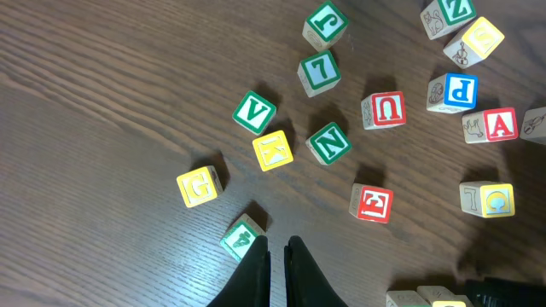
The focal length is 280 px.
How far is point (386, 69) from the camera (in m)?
0.283
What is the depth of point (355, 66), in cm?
28.3
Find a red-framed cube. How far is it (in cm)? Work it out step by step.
Position in the image: (370, 205)
Endpoints: (368, 220), (373, 187)
Apparent size = sqrt((373 - 368)**2 + (220 - 187)**2) = 33 px
Real size ~ 3.1 cm
Distance from the camera = focal length * real size / apparent size = 280 * 3.1 / 33 = 26.3 cm
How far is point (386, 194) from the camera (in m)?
0.250
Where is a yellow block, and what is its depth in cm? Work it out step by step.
Position in the image: (271, 148)
Endpoints: (267, 134), (278, 166)
Apparent size = sqrt((278 - 267)**2 + (166 - 134)**2) = 34 px
Real size ~ 3.1 cm
Distance from the camera = focal length * real size / apparent size = 280 * 3.1 / 34 = 25.5 cm
